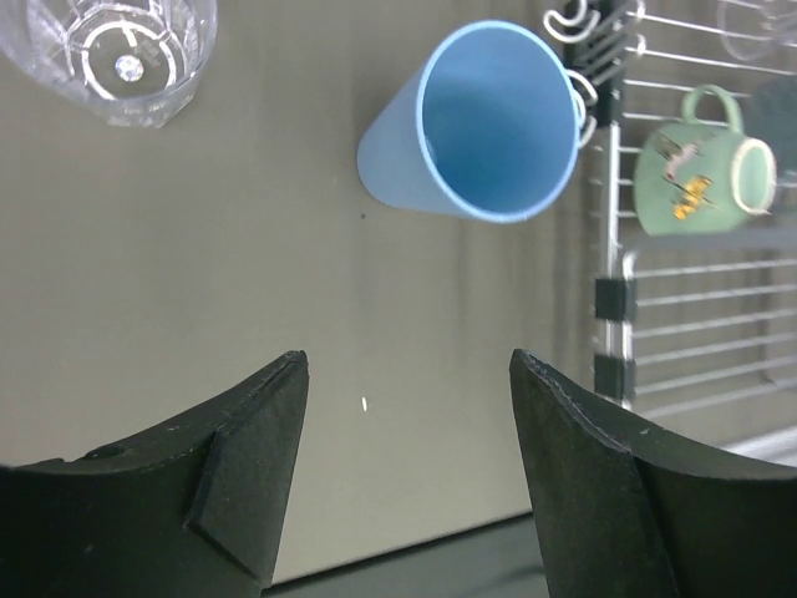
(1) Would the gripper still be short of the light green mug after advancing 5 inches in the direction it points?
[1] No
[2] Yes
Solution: [2]
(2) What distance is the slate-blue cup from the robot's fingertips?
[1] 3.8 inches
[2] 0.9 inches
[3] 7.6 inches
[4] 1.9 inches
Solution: [3]
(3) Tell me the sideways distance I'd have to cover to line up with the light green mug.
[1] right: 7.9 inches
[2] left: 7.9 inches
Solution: [1]
